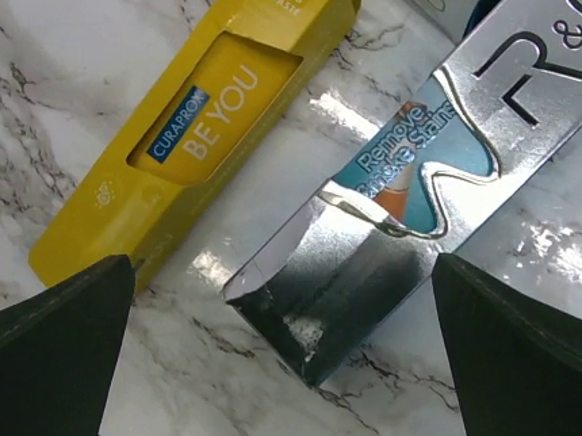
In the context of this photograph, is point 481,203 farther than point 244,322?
No

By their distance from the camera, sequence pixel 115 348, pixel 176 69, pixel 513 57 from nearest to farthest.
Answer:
pixel 115 348 → pixel 513 57 → pixel 176 69

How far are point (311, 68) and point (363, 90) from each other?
2.3 centimetres

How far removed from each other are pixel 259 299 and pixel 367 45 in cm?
11.4

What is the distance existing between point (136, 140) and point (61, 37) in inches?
3.54

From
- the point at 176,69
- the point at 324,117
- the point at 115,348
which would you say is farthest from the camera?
the point at 324,117

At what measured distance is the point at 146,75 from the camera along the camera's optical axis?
0.238m

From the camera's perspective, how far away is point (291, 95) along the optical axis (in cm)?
21.6

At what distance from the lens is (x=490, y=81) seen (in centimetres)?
16.7

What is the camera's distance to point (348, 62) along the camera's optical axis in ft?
0.718

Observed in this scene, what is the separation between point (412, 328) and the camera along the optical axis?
209 millimetres

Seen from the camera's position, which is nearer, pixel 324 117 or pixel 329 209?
pixel 329 209

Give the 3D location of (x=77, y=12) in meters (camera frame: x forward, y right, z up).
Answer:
(0.247, -0.100, 0.096)

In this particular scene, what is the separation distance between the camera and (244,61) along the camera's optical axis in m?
0.203

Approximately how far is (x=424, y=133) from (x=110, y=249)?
12.0cm

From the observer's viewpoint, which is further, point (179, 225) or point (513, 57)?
point (179, 225)

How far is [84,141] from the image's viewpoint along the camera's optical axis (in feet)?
0.796

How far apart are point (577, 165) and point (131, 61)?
0.193 metres

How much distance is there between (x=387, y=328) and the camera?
211 mm

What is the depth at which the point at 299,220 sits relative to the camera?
180 millimetres

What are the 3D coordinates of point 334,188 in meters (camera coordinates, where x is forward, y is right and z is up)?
(0.177, 0.015, 0.010)

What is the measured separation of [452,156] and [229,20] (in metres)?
0.095

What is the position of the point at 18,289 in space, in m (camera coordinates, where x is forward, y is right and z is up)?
(0.246, -0.125, -0.033)
